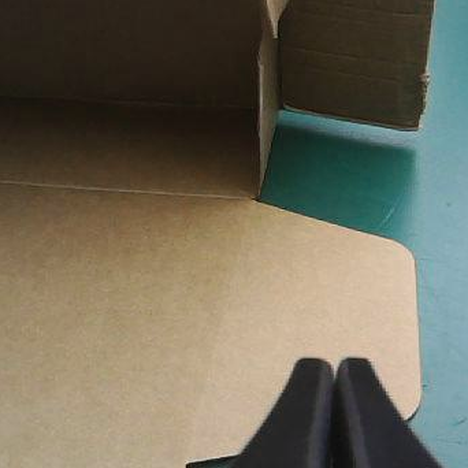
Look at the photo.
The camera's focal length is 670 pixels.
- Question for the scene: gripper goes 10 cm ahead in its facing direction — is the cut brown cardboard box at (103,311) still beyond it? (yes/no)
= yes
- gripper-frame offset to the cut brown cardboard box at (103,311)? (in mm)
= left by 113; down by 86; forward by 199
